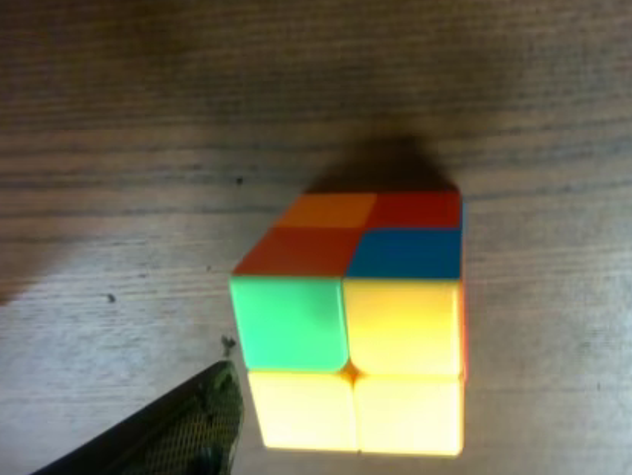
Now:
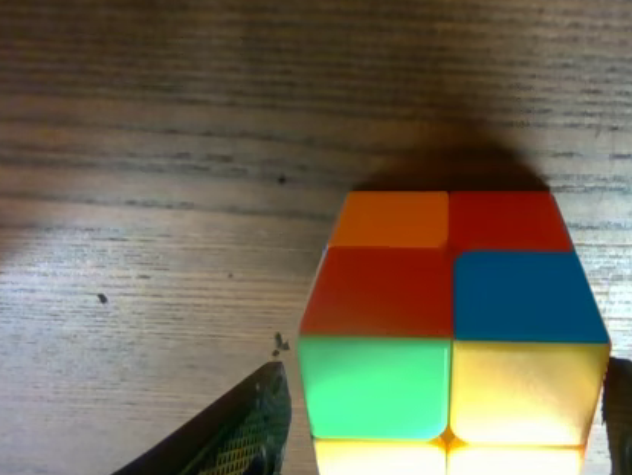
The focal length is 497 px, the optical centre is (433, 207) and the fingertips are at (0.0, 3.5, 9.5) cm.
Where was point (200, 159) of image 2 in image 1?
[177, 170]
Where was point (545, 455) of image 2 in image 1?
[432, 385]
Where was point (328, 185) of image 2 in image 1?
[275, 181]
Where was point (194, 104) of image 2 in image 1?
[168, 126]
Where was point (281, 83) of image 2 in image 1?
[230, 102]
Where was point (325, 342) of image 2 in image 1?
[248, 281]
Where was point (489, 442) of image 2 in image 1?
[384, 372]
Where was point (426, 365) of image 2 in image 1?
[324, 299]
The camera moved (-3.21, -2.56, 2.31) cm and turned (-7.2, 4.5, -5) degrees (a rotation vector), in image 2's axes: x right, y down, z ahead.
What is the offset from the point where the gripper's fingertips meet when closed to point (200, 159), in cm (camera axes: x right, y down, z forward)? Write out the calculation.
In image 1: (177, 170)
Lens distortion: small
With the camera's turn undone = (177, 170) rotated by (7.2, -4.5, 5) degrees = (127, 77)
Shift in y = 77 - 159 = -82 px
Pixels from centre = 77 - 207 = -130 px
Depth = (focal length × move down - pixels from centre × move ahead) / shift = (497 × (-2.56) - (-130) × 2.31) / (-82) = (-1272.32 - (-300.3)) / (-82) = -972.02 / (-82) = 11.9 cm
Right of the camera = (x - centre x) × depth / focal length = (200 - 433) × 11.9 / 497 = -5.6 cm
Down from the camera = (y - centre y) × depth / focal length = (159 - 207) × 11.9 / 497 = -1.1 cm
From the fingertips = (right, down, depth) - fingertips = (-5.6, -1.1, 11.9) - (0.0, 3.5, 9.5) = (-5.6, -4.6, 2.4) cm
If I closed now, would that point be between the fingertips? no
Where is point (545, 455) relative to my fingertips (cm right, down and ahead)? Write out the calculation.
In image 1: (432, 385)
Lens distortion: small
With the camera's turn undone = (432, 385) rotated by (7.2, -4.5, 5) degrees = (381, 315)
Shift in x = 381 - 545 = -164 px
Pixels from centre = 381 - 433 = -52 px
Depth = (focal length × move right - pixels from centre × move ahead) / shift = (497 × (-3.21) - (-52) × 2.31) / (-164) = (-1595.37 - (-120.12)) / (-164) = -1475.25 / (-164) = 9.0 cm
Right of the camera = (x - centre x) × depth / focal length = (545 - 433) × 9.0 / 497 = 2.0 cm
Down from the camera = (y - centre y) × depth / focal length = (455 - 207) × 9.0 / 497 = 4.5 cm
From the fingertips = (right, down, depth) - fingertips = (2.0, 4.5, 9.0) - (0.0, 3.5, 9.5) = (2.0, 1.0, -0.5) cm
If I closed now, would that point be between the fingertips? maybe
